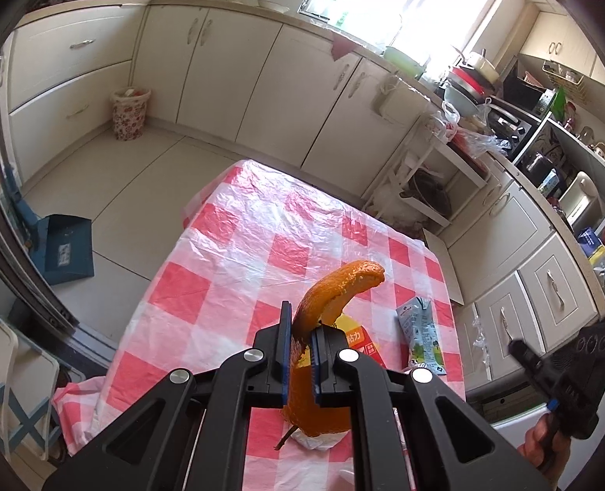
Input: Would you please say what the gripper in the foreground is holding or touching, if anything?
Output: It appears to be holding a curved, orange piece that looks like peel.
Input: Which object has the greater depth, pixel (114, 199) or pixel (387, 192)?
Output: Pixel (387, 192).
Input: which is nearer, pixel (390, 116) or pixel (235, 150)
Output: Pixel (390, 116).
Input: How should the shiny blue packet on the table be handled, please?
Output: Grip it gently by an edge so that the packet isn't crushed or torn.
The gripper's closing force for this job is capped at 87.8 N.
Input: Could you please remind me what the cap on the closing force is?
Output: The closing force is capped at 87.8 N.
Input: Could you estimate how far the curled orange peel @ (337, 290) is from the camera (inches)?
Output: Roughly 3.8 inches.
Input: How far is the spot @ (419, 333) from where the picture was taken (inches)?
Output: Roughly 11.5 inches.
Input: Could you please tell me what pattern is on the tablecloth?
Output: Pink and white checks
